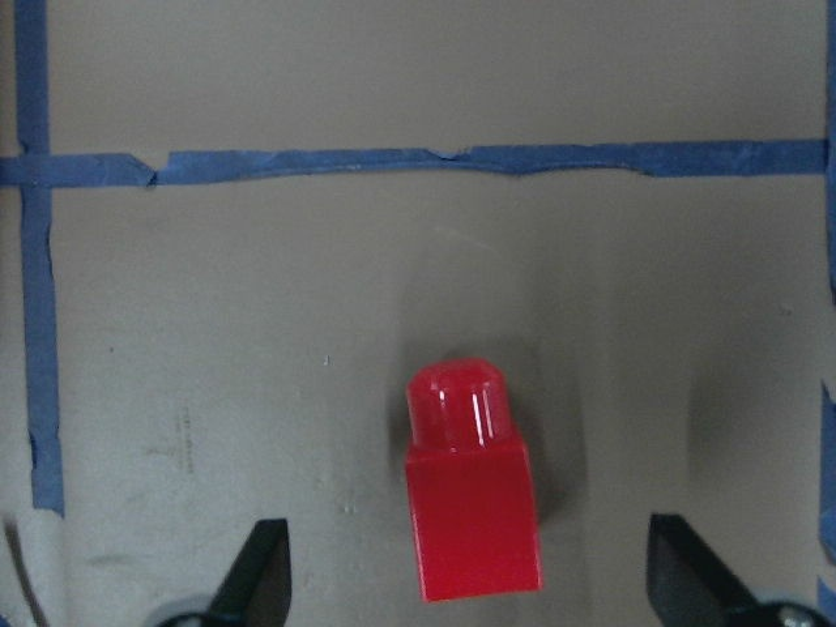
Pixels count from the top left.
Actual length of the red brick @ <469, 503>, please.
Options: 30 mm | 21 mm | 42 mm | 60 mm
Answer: 60 mm
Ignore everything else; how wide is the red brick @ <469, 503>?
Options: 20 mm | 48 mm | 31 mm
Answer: 31 mm
